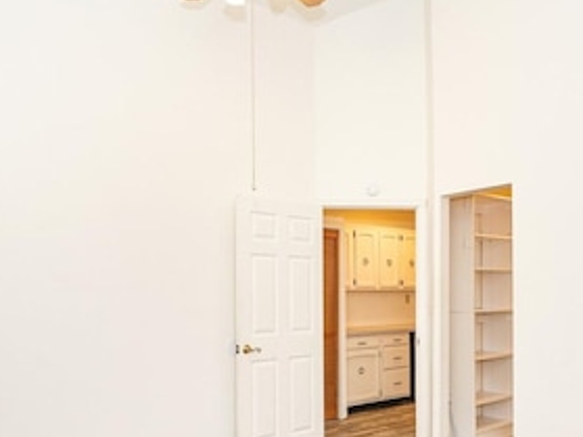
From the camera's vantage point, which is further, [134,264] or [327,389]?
[327,389]

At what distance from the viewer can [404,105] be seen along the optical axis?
506cm

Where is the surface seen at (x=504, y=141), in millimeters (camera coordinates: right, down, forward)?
(1504, -535, 4019)

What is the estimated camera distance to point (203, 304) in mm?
4517

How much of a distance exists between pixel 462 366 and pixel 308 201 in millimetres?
1935

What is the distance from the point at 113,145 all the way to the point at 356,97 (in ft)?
6.79

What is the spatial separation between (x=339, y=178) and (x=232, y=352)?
1.75 m

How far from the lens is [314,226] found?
16.3 feet

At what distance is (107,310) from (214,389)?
0.98 m

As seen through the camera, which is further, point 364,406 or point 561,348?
point 364,406

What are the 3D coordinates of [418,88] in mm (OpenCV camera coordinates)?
(1101, -1072, 5005)

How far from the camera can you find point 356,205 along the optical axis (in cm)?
514

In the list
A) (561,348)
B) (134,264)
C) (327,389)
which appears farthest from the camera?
(327,389)

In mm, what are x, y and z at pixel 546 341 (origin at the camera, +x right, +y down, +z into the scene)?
(1693, 815, 3616)

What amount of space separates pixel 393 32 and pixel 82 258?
314 cm

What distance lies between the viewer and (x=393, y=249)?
7.00 meters

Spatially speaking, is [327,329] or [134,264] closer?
[134,264]

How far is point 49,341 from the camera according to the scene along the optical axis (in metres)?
3.94

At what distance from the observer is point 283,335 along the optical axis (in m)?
4.65

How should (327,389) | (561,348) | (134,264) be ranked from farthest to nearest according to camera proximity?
1. (327,389)
2. (134,264)
3. (561,348)

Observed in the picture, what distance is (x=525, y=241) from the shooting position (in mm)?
3811

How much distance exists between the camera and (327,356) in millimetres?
6240

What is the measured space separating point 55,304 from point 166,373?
873 mm
